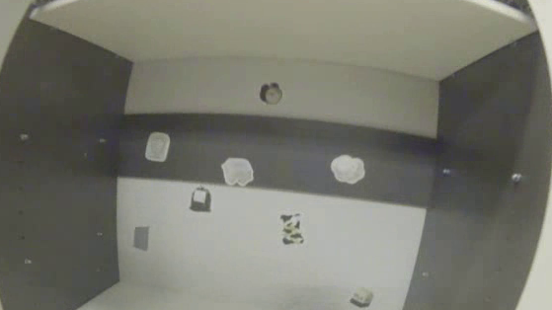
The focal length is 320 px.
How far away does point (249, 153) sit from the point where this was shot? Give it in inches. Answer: 19.2 inches
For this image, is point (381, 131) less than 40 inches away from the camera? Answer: Yes
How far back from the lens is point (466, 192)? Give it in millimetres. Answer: 327 millimetres
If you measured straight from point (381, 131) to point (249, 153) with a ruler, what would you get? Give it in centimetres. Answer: 20.4 centimetres
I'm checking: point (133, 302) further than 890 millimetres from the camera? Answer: No
